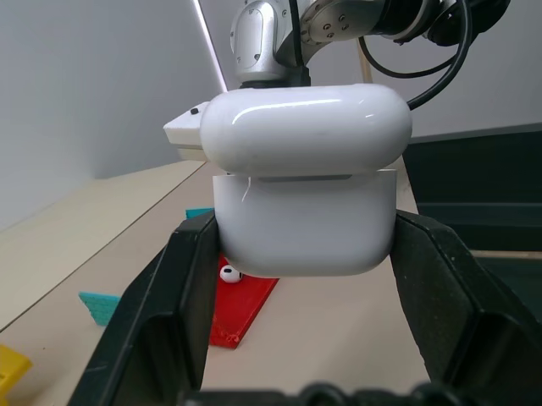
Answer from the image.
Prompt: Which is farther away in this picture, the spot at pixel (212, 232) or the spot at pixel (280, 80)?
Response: the spot at pixel (280, 80)

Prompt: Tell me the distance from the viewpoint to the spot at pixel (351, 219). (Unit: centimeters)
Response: 8.6 cm

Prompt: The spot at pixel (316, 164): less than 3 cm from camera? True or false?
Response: false

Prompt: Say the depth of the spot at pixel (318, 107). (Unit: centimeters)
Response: 7.3 cm

